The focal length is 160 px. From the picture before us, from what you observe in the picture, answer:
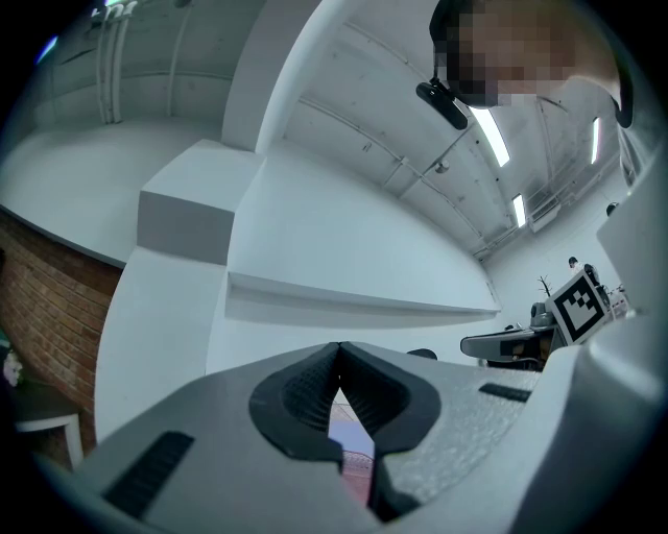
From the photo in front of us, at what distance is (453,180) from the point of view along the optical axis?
204.7 centimetres

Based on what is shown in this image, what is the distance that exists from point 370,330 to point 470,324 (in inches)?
73.27

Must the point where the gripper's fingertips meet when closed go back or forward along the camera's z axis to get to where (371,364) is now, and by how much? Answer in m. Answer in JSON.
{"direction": "back", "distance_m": 0.033}

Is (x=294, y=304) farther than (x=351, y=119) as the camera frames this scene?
No

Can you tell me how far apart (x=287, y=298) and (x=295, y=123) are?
1.745 metres

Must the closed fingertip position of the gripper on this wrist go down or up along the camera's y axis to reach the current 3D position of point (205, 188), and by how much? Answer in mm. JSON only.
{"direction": "up", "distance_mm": 342}

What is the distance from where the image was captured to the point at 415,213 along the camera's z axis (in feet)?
7.170

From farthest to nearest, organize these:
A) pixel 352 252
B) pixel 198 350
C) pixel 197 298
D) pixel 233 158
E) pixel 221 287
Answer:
1. pixel 352 252
2. pixel 233 158
3. pixel 221 287
4. pixel 197 298
5. pixel 198 350

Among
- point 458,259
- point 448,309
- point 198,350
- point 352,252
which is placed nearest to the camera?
point 198,350

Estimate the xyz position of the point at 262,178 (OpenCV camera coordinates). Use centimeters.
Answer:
(-48.6, -56.7, 91.9)

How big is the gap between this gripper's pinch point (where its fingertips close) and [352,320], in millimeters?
848

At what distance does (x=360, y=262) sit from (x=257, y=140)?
931mm

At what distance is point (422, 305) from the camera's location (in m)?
1.127

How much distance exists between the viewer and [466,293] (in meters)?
1.732

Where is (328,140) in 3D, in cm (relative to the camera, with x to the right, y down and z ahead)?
(-8.3, -137.1, 148.1)

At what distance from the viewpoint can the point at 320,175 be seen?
131.7 cm

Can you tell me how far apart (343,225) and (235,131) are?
0.878 m

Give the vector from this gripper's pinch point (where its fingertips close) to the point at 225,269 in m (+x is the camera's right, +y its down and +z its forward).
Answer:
(-0.419, -0.032, 0.413)

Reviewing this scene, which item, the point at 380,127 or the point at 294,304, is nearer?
the point at 294,304

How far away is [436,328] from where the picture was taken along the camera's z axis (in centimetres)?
128.0

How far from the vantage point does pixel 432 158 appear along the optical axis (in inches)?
69.73

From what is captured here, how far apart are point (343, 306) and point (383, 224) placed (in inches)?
34.09

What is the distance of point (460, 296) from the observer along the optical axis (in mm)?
1577

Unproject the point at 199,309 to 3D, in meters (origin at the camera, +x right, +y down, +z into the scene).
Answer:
(-0.445, 0.149, 0.413)

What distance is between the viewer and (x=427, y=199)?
2137 millimetres

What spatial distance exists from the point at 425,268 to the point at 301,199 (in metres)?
1.252

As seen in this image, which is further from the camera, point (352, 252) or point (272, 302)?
point (352, 252)
